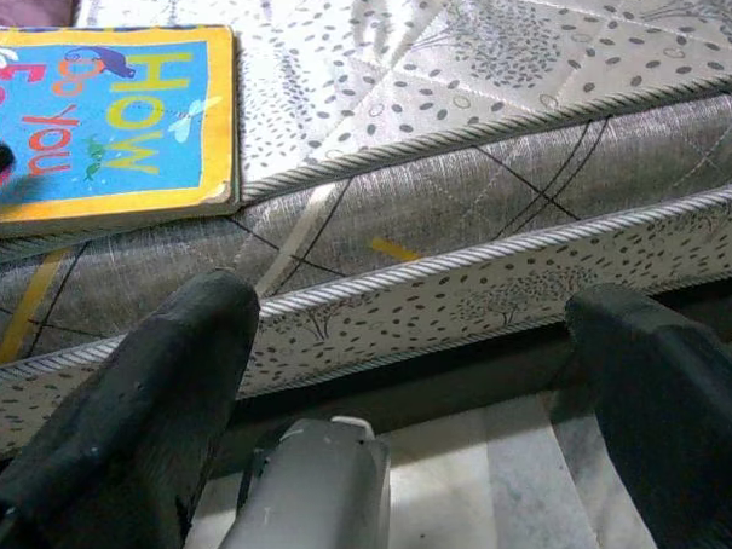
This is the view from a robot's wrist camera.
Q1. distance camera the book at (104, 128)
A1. about 0.280 metres

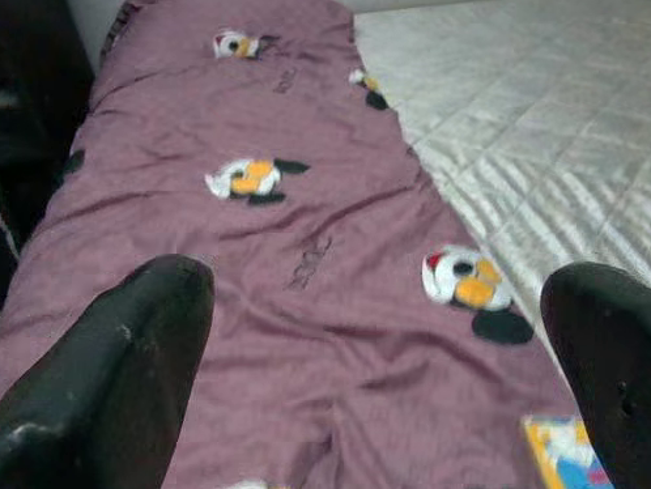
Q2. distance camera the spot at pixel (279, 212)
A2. about 0.628 metres

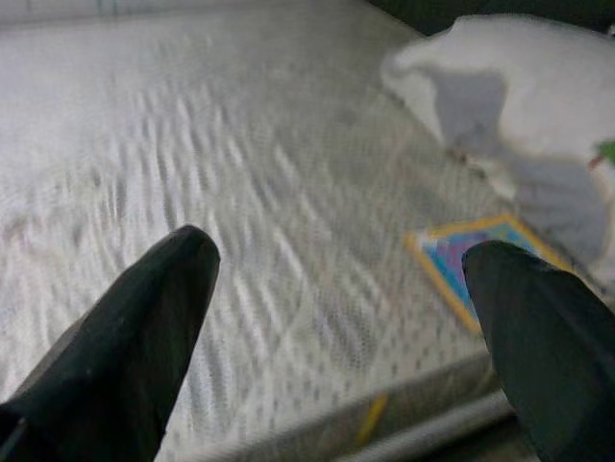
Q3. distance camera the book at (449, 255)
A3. about 0.532 metres

